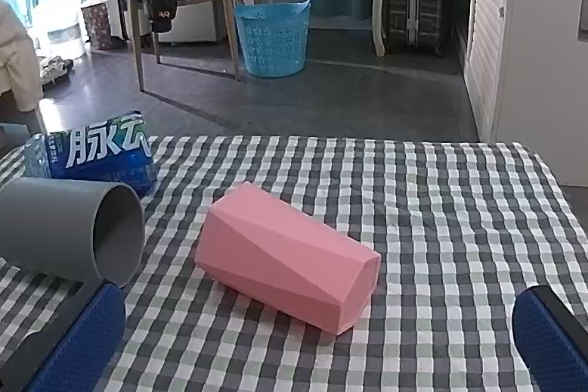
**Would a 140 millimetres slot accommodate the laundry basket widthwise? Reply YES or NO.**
NO

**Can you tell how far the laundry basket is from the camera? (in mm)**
Approximately 1971 millimetres.

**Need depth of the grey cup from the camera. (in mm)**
254 millimetres from the camera.

